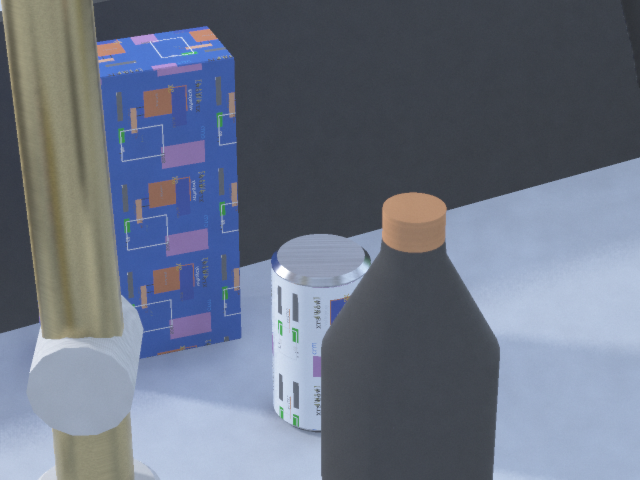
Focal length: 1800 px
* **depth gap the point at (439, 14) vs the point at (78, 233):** 53.9 cm
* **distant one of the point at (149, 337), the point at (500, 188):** The point at (500, 188)
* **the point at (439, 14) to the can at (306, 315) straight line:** 45.1 cm
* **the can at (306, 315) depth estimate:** 117.0 cm
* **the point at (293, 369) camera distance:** 119.6 cm
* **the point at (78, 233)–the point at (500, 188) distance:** 72.9 cm
